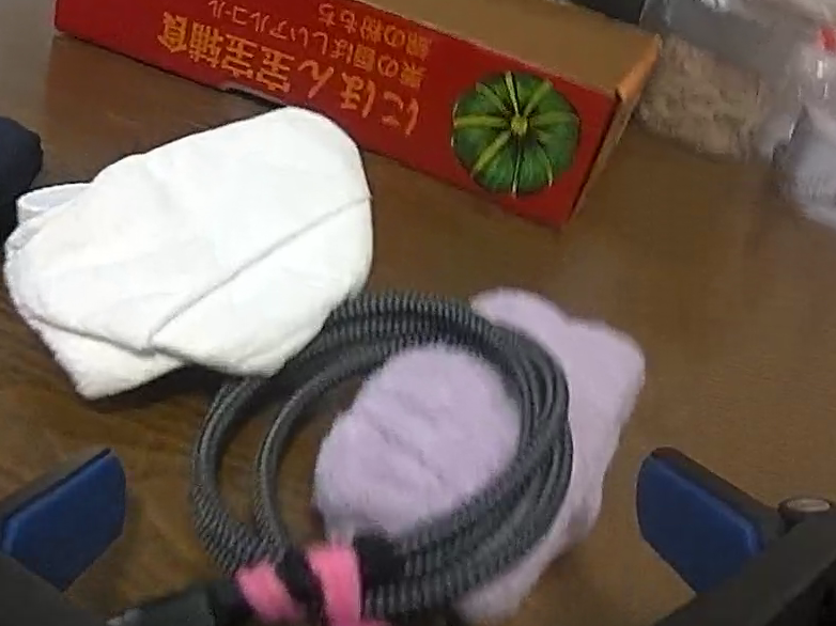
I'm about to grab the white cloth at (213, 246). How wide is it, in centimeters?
10 centimetres

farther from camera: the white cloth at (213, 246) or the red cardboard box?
the red cardboard box

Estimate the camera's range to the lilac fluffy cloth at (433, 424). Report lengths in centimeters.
17 centimetres

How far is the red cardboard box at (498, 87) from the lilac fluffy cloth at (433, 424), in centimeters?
22 centimetres

